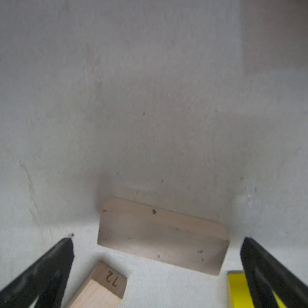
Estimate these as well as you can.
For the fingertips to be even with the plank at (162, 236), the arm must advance 8 millimeters.
